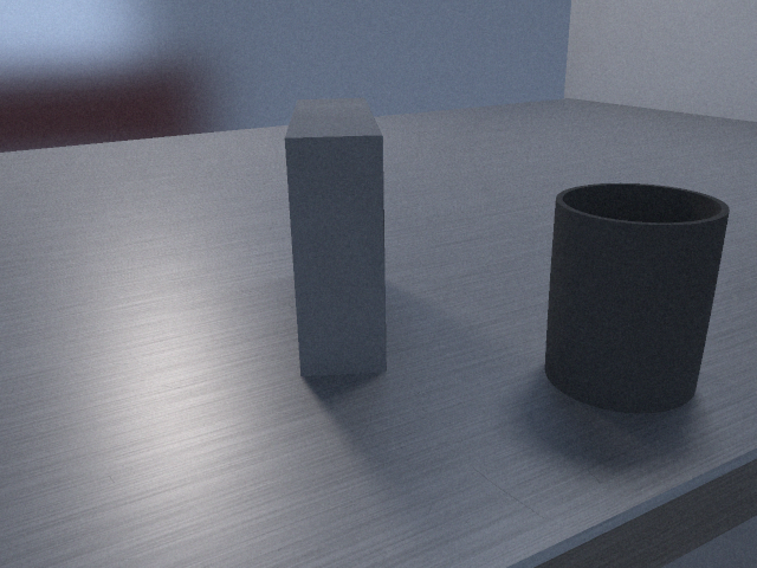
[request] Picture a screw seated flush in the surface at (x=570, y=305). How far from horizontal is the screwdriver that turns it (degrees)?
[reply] 1
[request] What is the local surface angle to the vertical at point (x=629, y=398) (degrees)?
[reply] 1
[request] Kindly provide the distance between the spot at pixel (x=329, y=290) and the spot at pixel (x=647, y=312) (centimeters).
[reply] 11.3
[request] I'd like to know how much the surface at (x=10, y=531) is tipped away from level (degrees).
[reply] 0
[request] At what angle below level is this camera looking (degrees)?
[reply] 21
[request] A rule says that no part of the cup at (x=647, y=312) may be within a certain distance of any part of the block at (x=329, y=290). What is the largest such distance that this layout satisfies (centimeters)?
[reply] 6.2
